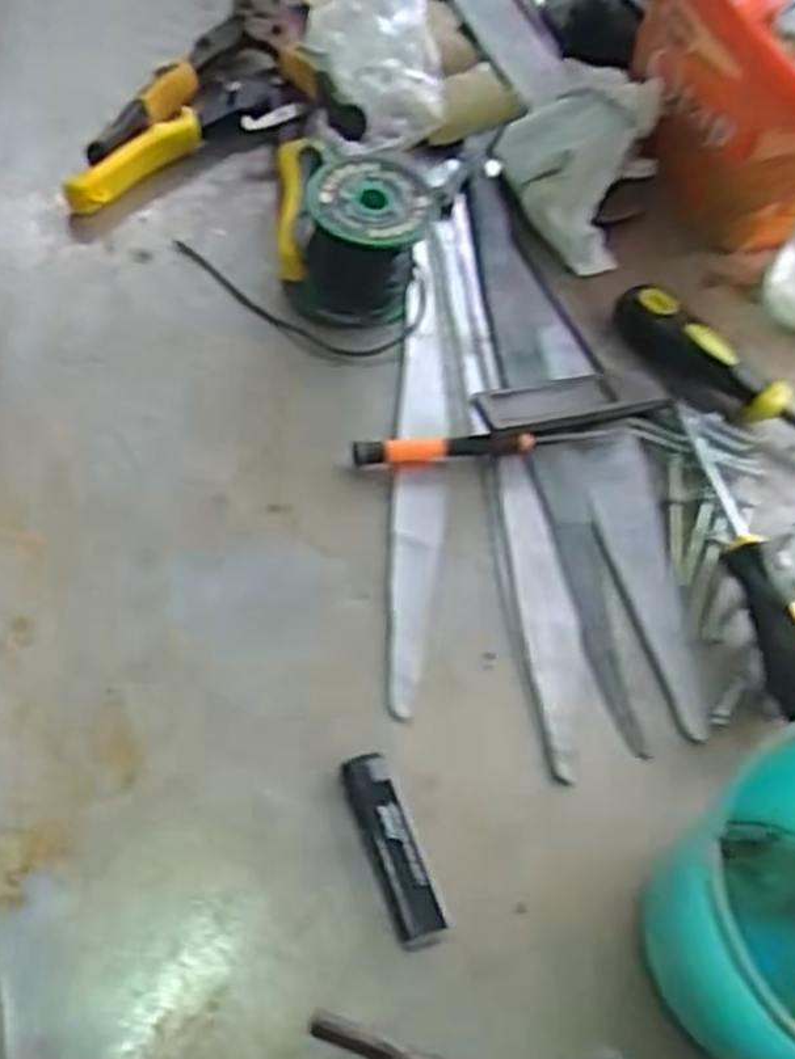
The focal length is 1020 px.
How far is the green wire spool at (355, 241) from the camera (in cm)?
58.6
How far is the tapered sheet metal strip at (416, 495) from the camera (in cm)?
54.5
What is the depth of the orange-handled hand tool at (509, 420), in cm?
55.1
